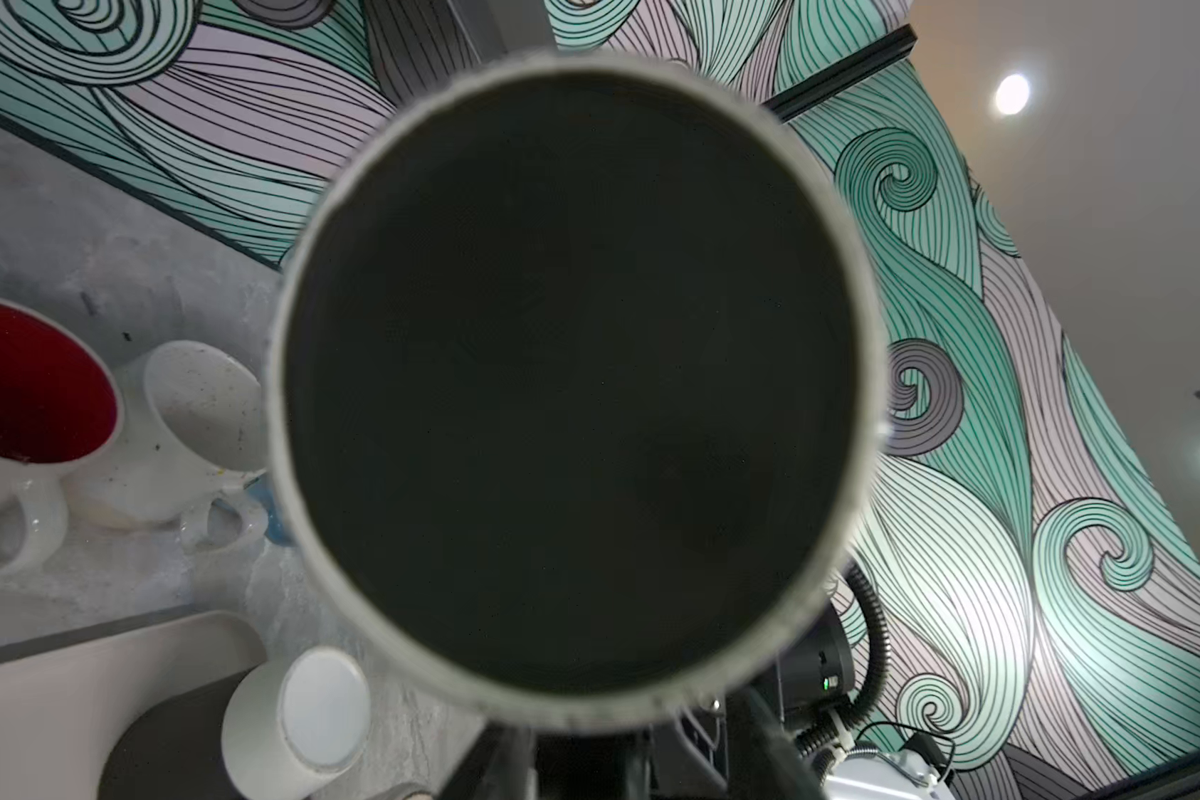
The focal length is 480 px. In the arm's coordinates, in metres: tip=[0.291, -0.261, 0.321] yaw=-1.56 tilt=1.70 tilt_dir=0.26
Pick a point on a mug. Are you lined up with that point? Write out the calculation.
Mug: pixel (188, 455)
Going straight down, the gripper lands at: (622, 718)
Gap right in the image ≈ -0.126 m
Gap up in the image ≈ 0.190 m
Image right, in the arm's axes = (cos(yaw), sin(yaw)) = (cos(-1.56), sin(-1.56)) = (0.011, -1.000)
Image up, in the arm's axes = (-sin(yaw), cos(yaw)) = (1.000, 0.011)
Move = gap right × image right + gap up × image up = -0.126 × (0.011, -1.000) + 0.190 × (1.000, 0.011) = (0.189, 0.128) m
Target = tip + move = (0.291, -0.261) + (0.189, 0.128) = (0.480, -0.133) m
Length of the move = √(0.189² + 0.128²) = 0.228 m
Lined up (within 0.02 m)? 0.228 ≥ 0.02, so no
